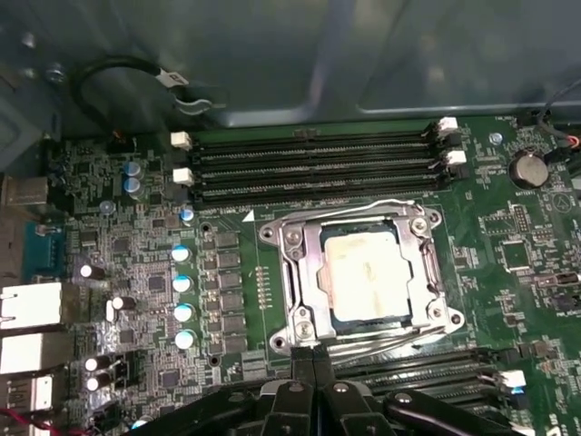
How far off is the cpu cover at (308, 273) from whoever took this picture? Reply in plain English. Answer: The distance between the lens and the cpu cover at (308, 273) is 7.2 inches.
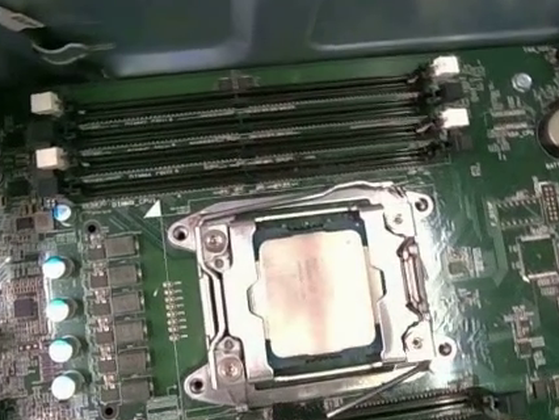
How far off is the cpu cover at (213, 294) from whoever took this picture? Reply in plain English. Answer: The distance between the lens and the cpu cover at (213, 294) is 7.4 inches.
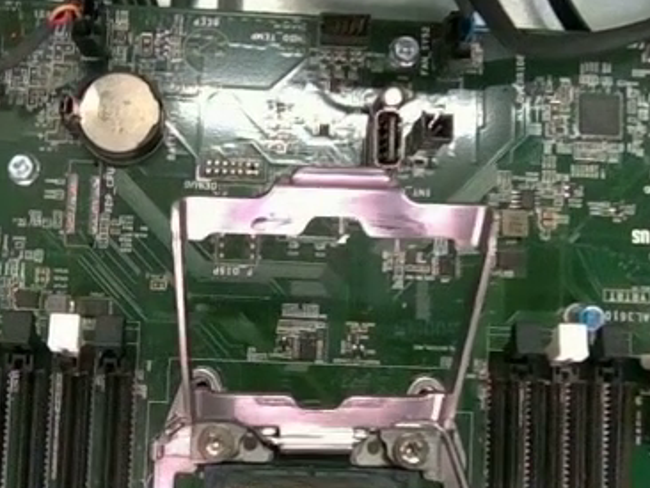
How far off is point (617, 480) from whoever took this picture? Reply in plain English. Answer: The distance between the lens and point (617, 480) is 6.7 inches.
